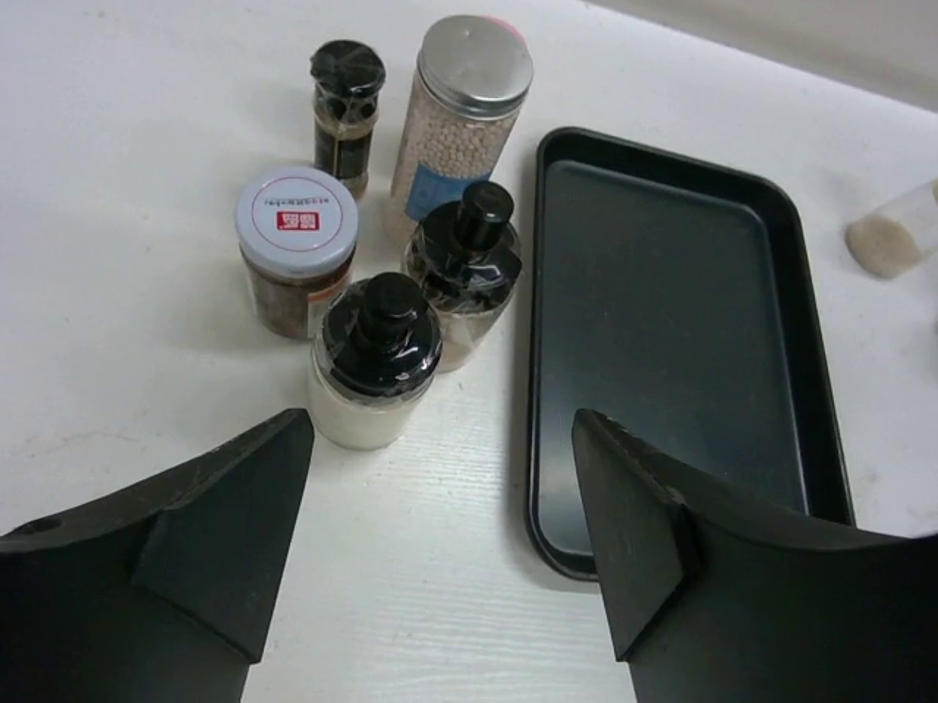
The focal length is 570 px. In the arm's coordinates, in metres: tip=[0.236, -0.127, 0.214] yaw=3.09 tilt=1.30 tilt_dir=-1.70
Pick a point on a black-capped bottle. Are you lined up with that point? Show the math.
Black-capped bottle: pixel (378, 344)
Spot straight below the gripper: (353, 524)
Offset right in the image ≈ -0.007 m (measured parallel to the ground, though from here the point appears right of the landing spot)
Offset up in the image ≈ 0.059 m
Image right, in the arm's axes = (cos(yaw), sin(yaw)) = (cos(3.09), sin(3.09)) = (-0.999, 0.052)
Image up, in the arm's axes = (-sin(yaw), cos(yaw)) = (-0.052, -0.999)
Move = offset right × image right + offset up × image up = -0.007 × (-0.999, 0.052) + 0.059 × (-0.052, -0.999) = (0.004, -0.059) m
Target = tip + move = (0.236, -0.127) + (0.004, -0.059) = (0.240, -0.186) m
Distance to move = √(0.004² + (-0.059)²) = 0.059 m
Lined up (within 0.02 m)? 0.059 ≥ 0.02, so no
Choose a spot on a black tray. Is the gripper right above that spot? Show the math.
Black tray: pixel (676, 328)
Spot straight below the gripper: (353, 524)
Offset right in the image ≈ 0.233 m
Offset up in the image ≈ 0.152 m
Image right, in the arm's axes = (cos(yaw), sin(yaw)) = (cos(3.09), sin(3.09)) = (-0.999, 0.052)
Image up, in the arm's axes = (-sin(yaw), cos(yaw)) = (-0.052, -0.999)
Move = offset right × image right + offset up × image up = 0.233 × (-0.999, 0.052) + 0.152 × (-0.052, -0.999) = (-0.241, -0.140) m
Target = tip + move = (0.236, -0.127) + (-0.241, -0.140) = (-0.005, -0.267) m
Distance to move = √((-0.241)² + (-0.140)²) = 0.279 m
Lined up (within 0.02 m)? 0.279 ≥ 0.02, so no
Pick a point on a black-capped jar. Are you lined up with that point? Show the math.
Black-capped jar: pixel (346, 69)
Spot straight below the gripper: (353, 524)
Offset right in the image ≈ -0.033 m
Offset up in the image ≈ 0.230 m
Image right, in the arm's axes = (cos(yaw), sin(yaw)) = (cos(3.09), sin(3.09)) = (-0.999, 0.052)
Image up, in the arm's axes = (-sin(yaw), cos(yaw)) = (-0.052, -0.999)
Move = offset right × image right + offset up × image up = -0.033 × (-0.999, 0.052) + 0.230 × (-0.052, -0.999) = (0.021, -0.231) m
Target = tip + move = (0.236, -0.127) + (0.021, -0.231) = (0.257, -0.358) m
Distance to move = √(0.021² + (-0.231)²) = 0.232 m
Lined up (within 0.02 m)? 0.232 ≥ 0.02, so no
